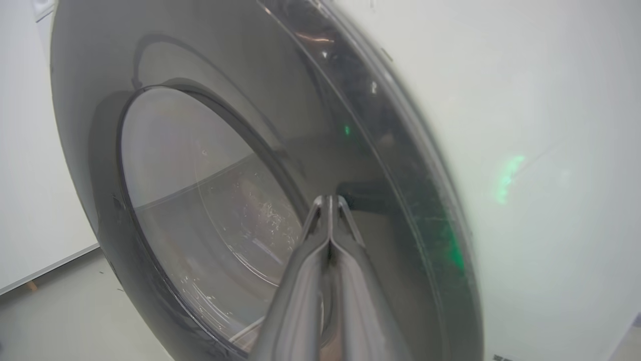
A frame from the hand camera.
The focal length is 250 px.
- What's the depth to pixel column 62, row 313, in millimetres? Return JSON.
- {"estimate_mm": 629}
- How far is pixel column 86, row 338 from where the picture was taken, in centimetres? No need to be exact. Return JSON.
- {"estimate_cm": 57}
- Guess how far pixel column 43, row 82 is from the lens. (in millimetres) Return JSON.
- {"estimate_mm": 601}
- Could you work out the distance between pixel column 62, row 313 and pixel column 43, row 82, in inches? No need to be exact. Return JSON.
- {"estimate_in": 24}
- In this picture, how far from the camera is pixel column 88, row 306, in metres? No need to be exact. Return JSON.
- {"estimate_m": 0.65}
